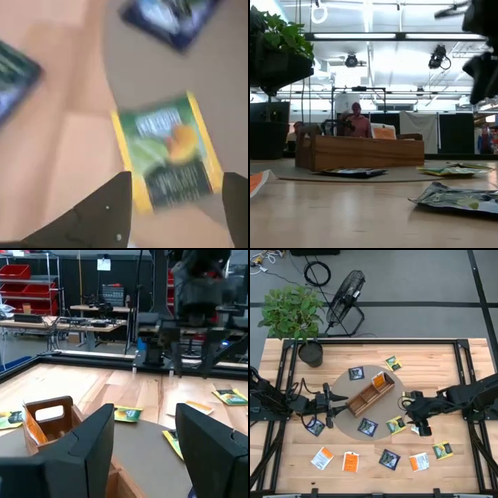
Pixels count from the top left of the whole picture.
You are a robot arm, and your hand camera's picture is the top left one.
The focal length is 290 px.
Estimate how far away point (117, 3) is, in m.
0.252
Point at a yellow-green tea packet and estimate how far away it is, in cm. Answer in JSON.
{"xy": [167, 151], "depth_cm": 20.9}
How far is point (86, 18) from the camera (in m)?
0.249
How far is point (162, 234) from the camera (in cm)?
20.0
